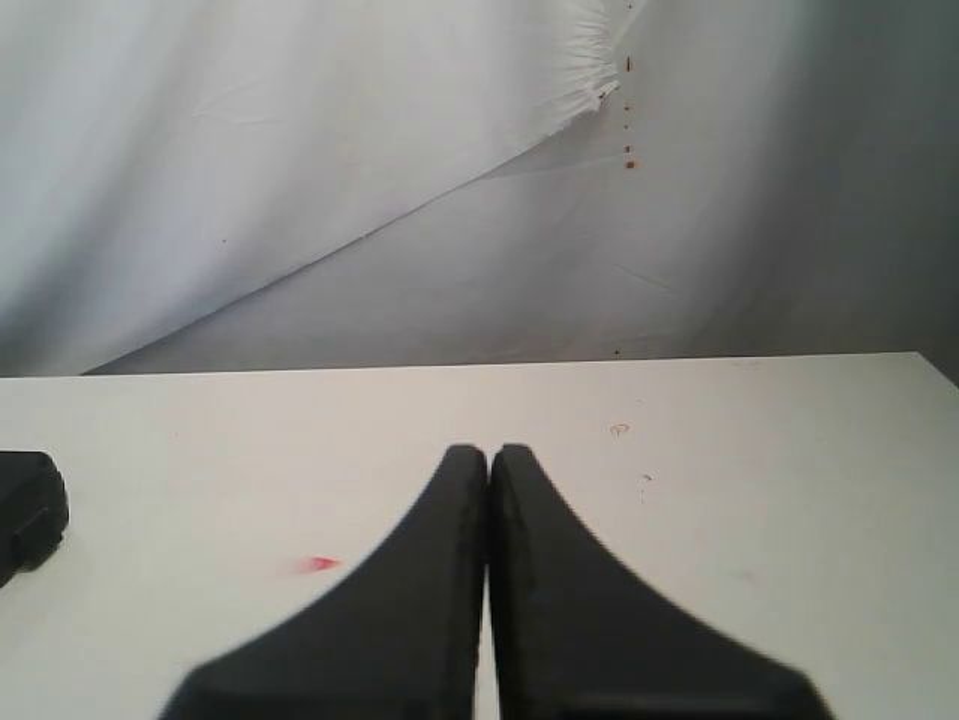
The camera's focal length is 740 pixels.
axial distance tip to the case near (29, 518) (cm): 26.4
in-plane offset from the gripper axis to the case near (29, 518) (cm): 25.5 to the left, 17.6 down
